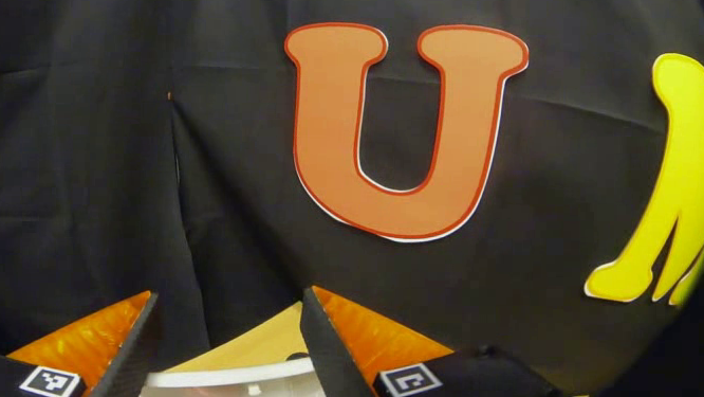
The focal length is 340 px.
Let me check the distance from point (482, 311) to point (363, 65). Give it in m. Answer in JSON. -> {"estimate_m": 0.386}
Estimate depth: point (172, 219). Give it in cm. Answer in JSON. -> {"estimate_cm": 62.5}
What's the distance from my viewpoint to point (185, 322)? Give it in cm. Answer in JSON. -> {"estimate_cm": 75.4}
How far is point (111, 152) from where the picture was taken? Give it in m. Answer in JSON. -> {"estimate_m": 0.499}
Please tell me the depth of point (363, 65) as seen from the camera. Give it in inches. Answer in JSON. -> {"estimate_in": 15.0}
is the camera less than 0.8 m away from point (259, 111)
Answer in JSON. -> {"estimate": true}
